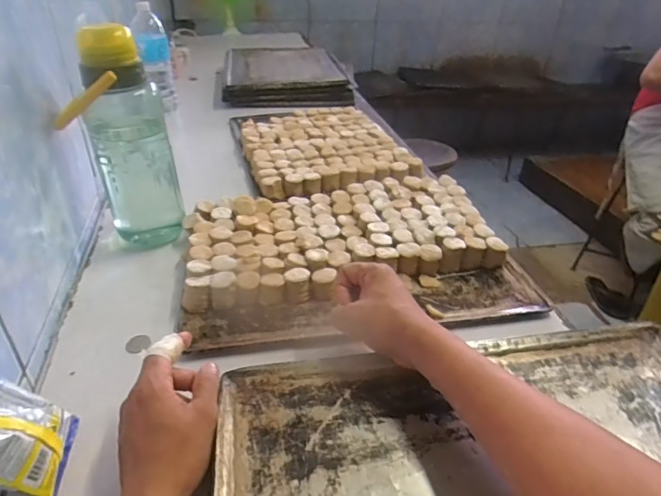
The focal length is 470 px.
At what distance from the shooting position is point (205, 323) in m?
0.57

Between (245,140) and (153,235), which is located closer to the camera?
(153,235)

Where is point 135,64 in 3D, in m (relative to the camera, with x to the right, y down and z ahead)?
(-0.254, -0.239, 0.616)

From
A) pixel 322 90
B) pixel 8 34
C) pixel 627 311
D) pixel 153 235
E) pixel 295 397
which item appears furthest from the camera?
pixel 627 311

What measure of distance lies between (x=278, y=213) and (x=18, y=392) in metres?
0.42

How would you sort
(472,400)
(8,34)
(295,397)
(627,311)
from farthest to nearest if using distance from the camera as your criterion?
(627,311) > (8,34) > (295,397) > (472,400)

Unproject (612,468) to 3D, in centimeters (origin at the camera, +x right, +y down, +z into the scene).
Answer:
(15.7, 12.3, 26.4)

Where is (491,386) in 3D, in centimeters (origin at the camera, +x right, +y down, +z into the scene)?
(11.6, 10.0, 34.2)

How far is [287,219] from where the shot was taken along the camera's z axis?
0.73 m

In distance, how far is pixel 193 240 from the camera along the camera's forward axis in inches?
25.80

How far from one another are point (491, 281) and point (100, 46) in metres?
0.58

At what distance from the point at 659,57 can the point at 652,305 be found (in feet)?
2.54

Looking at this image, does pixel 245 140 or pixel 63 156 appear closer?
pixel 63 156

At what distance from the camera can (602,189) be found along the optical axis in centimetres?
249.7

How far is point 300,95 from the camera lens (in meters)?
1.31

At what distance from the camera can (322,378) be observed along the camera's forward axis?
44.5cm

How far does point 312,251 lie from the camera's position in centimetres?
64.6

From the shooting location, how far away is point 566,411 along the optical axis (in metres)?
0.32

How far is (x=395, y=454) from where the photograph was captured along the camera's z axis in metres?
0.38

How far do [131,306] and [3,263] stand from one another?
0.17 m

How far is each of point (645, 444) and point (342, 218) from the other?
1.513 ft

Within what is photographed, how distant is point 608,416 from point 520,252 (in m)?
2.04

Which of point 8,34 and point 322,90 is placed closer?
point 8,34
